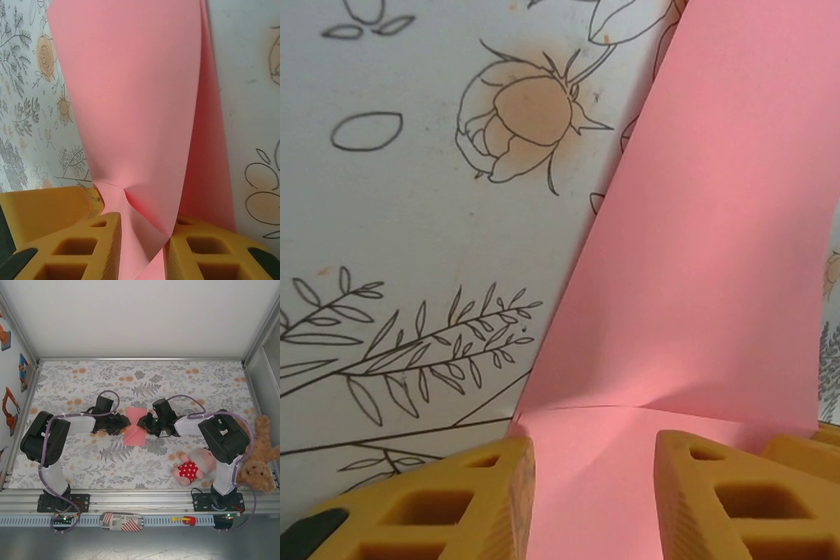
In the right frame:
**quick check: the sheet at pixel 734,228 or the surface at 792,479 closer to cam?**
The surface at 792,479.

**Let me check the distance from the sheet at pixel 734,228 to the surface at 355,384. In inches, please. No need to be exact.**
3in.

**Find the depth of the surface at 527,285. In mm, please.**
80mm.

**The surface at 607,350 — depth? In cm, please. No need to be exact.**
10cm.

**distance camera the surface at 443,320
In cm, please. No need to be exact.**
7cm.

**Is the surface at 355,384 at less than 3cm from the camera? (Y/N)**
N.

